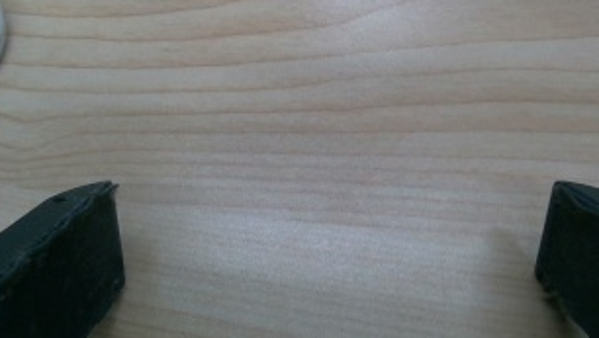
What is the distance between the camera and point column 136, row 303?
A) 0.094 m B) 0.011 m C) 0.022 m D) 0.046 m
A)

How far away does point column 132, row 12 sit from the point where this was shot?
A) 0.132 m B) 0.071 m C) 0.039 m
A)

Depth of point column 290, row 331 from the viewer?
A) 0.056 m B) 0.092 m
B)

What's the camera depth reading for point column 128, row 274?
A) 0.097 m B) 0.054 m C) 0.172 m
A)

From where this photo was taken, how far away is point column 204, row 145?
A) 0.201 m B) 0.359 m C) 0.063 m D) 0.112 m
D)

